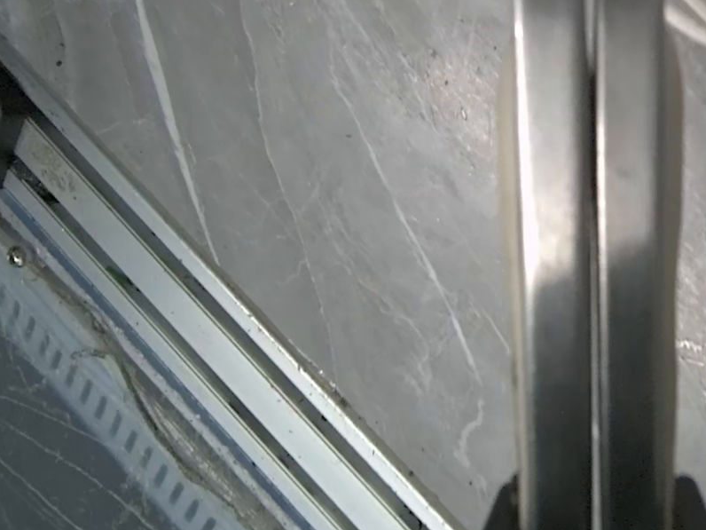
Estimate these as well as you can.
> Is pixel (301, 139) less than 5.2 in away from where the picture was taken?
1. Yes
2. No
2. No
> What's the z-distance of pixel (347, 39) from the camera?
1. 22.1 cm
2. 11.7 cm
1. 22.1 cm
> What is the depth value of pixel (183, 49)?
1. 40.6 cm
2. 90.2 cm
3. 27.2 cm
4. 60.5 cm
3. 27.2 cm
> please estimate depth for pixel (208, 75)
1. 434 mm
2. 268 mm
2. 268 mm
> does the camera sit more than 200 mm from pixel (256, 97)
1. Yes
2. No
1. Yes
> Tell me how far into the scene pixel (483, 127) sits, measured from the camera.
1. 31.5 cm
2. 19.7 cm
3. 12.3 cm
2. 19.7 cm
